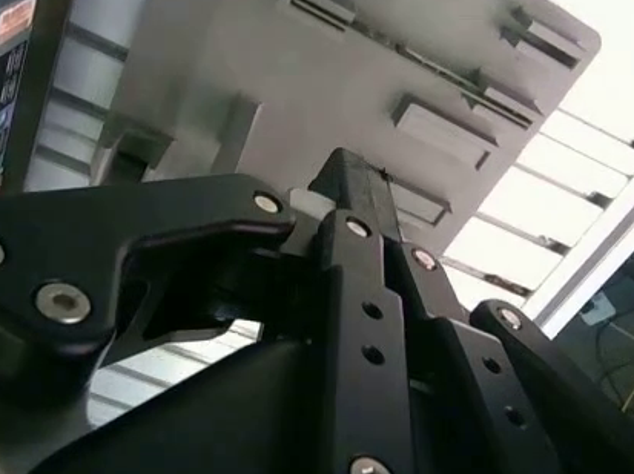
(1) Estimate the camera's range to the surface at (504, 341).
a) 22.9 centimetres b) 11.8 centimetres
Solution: b) 11.8 centimetres
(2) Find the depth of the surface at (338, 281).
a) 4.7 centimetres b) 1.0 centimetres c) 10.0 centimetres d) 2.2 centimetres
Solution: c) 10.0 centimetres
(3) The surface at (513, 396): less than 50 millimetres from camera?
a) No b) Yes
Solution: a) No
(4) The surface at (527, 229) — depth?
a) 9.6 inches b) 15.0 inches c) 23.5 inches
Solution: b) 15.0 inches
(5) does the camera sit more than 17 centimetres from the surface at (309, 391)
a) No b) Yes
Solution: a) No
